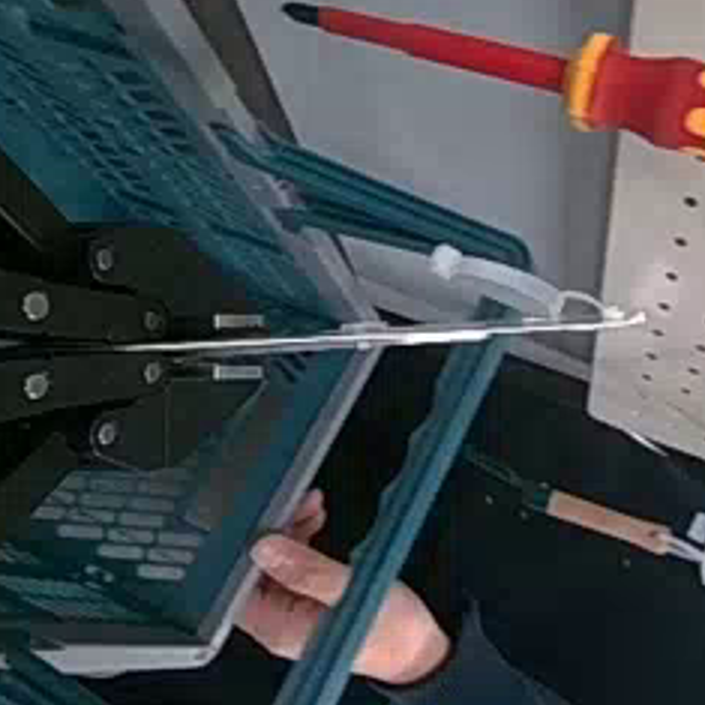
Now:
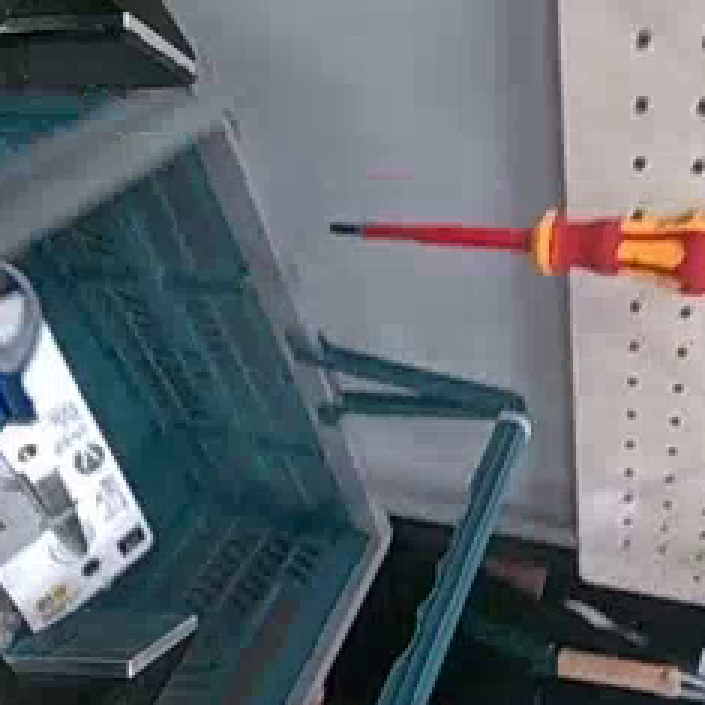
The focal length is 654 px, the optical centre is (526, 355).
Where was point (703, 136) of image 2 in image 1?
out of view
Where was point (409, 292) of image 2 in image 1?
[424, 81]
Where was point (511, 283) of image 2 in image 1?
hidden
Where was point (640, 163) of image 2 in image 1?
out of view
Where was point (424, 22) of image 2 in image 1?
out of view
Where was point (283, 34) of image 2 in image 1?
out of view
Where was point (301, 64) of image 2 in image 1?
out of view
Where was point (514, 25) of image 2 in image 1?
out of view
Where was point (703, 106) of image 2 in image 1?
out of view
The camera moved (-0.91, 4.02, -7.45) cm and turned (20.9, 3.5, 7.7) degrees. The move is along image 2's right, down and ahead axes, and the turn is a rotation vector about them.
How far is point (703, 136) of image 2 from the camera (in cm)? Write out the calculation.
In image 1: out of view, so can't triangulate
Depth by eye ≈ 30.9 cm
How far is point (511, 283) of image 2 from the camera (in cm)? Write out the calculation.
In image 1: hidden, so can't triangulate
Depth by eye ≈ 43.6 cm
